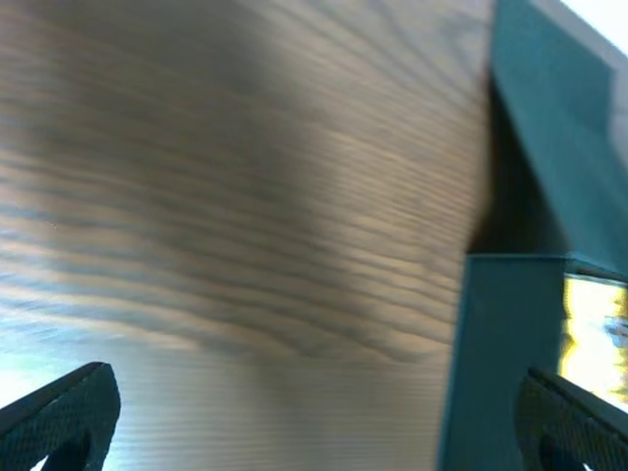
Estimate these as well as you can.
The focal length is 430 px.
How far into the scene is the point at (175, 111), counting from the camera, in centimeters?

22.0 cm

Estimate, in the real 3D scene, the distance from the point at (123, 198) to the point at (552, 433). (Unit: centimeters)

19.6 cm

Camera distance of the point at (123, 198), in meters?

0.207 m

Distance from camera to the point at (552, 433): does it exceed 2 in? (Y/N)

Y

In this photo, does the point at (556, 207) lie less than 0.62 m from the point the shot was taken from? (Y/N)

Y

